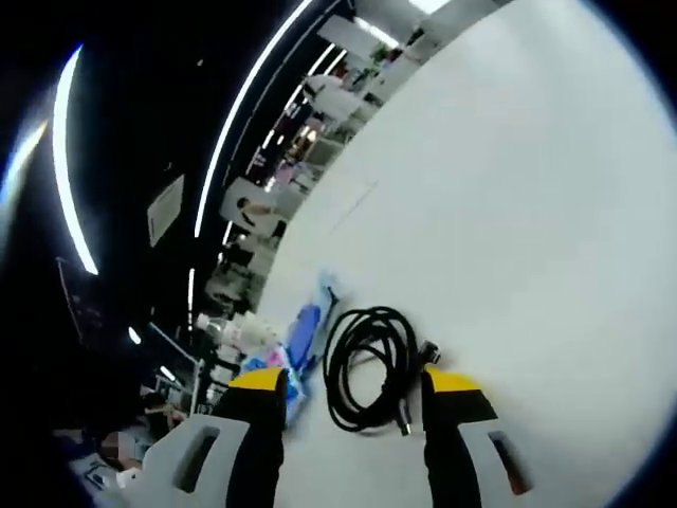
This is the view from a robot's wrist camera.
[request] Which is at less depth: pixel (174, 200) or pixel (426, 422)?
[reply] pixel (426, 422)
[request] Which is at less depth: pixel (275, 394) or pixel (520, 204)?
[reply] pixel (275, 394)
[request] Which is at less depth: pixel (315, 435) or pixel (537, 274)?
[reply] pixel (537, 274)
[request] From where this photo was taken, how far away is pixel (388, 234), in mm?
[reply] approximately 258 mm
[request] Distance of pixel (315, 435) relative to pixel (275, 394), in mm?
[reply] approximately 169 mm
